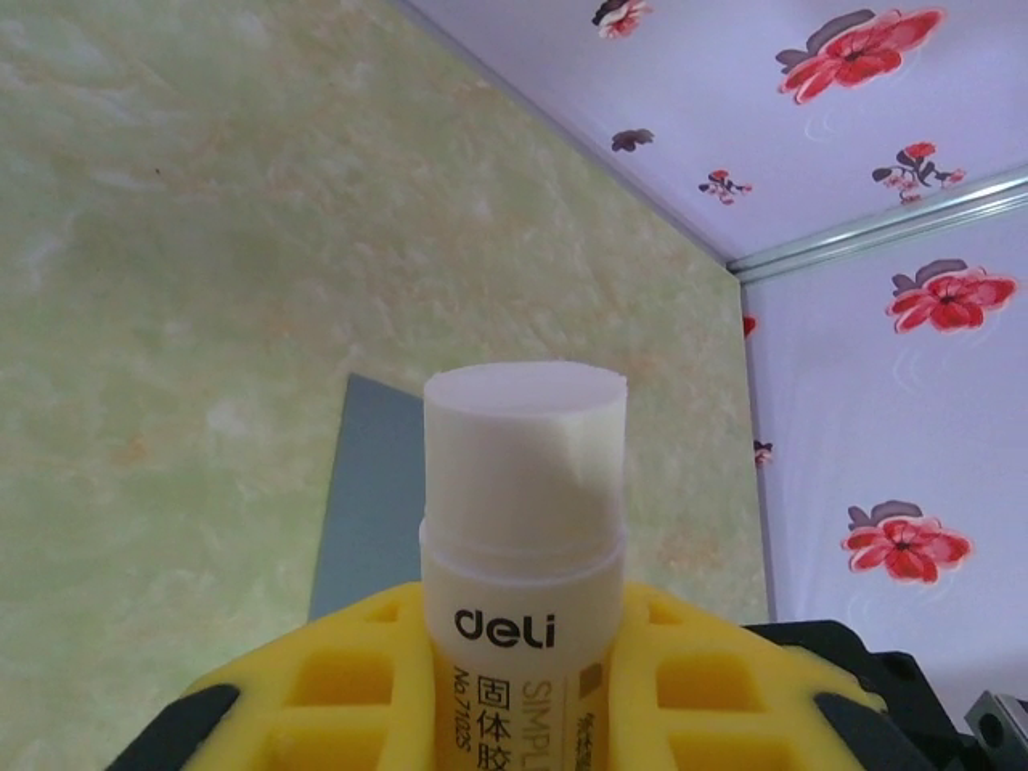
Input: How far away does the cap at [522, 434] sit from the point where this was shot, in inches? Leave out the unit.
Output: 2.4
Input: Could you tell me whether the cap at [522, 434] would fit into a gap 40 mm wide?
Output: Yes.
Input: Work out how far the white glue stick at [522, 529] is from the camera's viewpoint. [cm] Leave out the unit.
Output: 6.4
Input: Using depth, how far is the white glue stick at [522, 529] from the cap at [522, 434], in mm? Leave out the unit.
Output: 10
